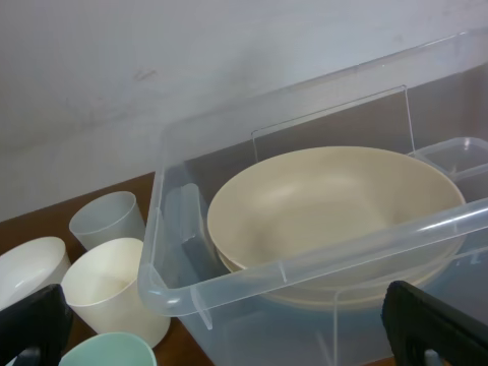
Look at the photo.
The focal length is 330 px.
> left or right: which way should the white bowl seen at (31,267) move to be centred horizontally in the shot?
right
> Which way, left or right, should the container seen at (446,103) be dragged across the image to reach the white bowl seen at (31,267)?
left
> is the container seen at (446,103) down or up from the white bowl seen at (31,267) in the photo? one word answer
up
